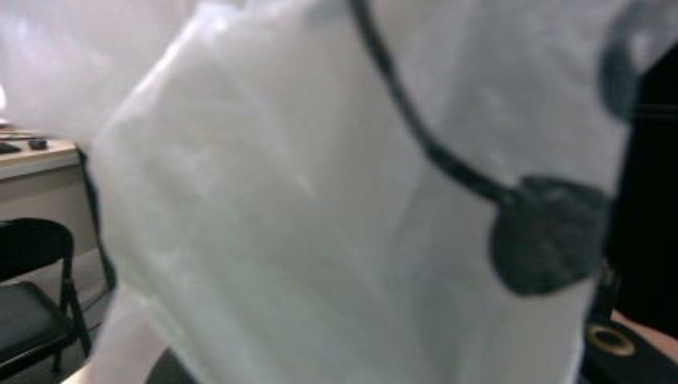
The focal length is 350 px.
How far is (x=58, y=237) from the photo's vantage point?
0.859 m

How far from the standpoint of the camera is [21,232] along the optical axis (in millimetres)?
780

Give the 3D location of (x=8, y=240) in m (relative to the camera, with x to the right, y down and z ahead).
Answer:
(-0.738, 0.108, 0.770)

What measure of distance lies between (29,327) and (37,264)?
0.203 meters

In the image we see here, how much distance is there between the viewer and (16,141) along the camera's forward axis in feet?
4.995

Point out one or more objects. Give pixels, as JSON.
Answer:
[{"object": "bag", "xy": [320, 208]}]

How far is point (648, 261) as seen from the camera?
949 millimetres

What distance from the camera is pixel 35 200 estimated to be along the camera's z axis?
1.395 metres

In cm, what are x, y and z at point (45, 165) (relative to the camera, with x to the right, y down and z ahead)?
(-120.1, -10.9, 140.7)

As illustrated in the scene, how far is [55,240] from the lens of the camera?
85.9 cm

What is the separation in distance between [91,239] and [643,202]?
83.02 inches

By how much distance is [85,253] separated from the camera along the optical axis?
1593mm

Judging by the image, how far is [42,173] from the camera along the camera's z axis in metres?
1.405
